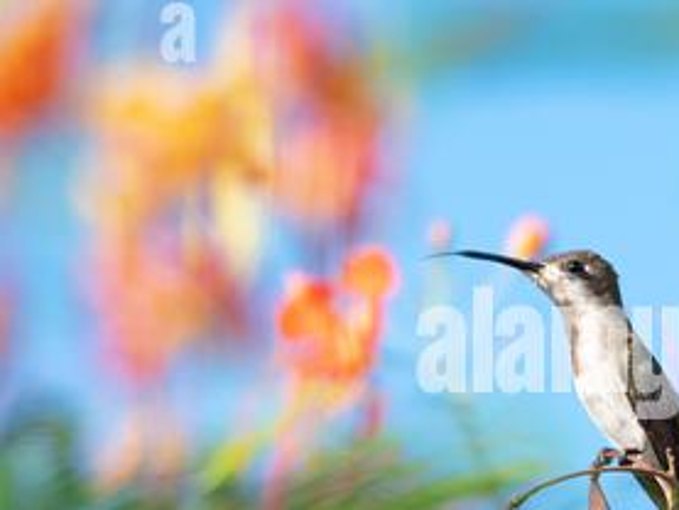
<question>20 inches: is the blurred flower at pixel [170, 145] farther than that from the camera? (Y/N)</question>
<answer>Y</answer>
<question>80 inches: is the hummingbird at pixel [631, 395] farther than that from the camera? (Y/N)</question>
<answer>N</answer>
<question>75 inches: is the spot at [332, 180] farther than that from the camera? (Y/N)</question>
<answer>N</answer>
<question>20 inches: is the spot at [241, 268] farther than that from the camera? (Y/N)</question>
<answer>Y</answer>
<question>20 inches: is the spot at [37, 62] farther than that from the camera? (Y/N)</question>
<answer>Y</answer>
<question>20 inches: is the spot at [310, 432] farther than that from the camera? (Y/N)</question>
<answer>Y</answer>
